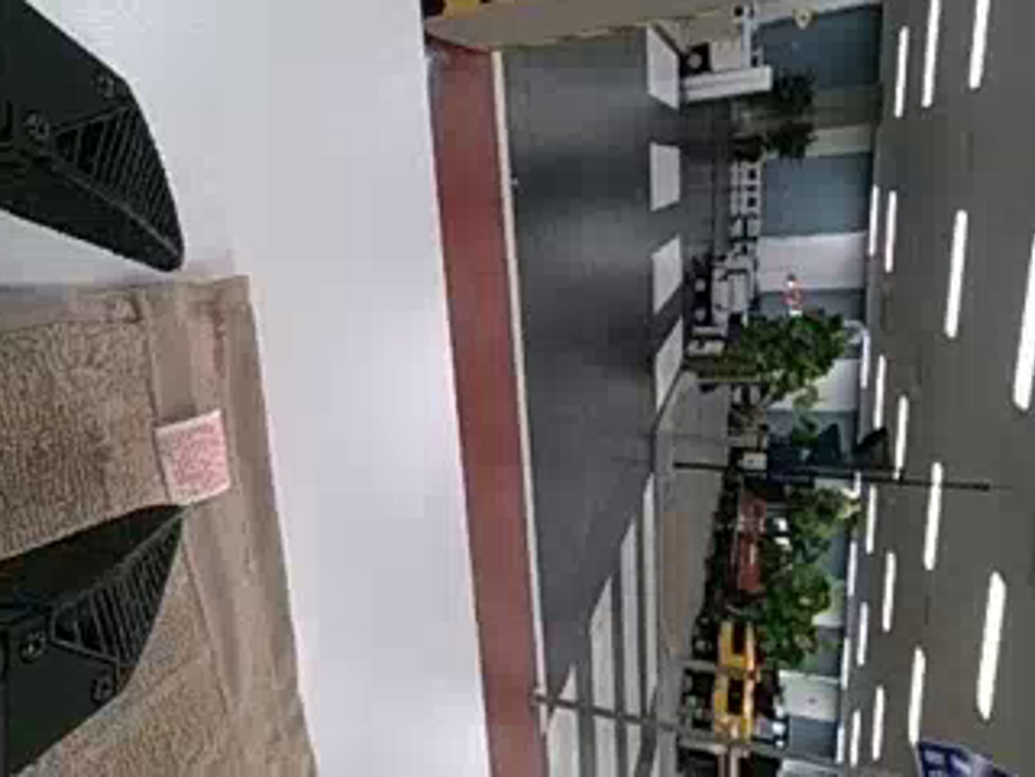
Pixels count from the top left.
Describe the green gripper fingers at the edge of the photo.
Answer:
The gripper fingers are black, not green.
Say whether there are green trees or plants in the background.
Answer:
Yes, there are.
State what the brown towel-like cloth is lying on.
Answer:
The brown cloth is lying on a white surface.
how wide would u say the tag seen at 192,454 is
Answer:
0.8 in
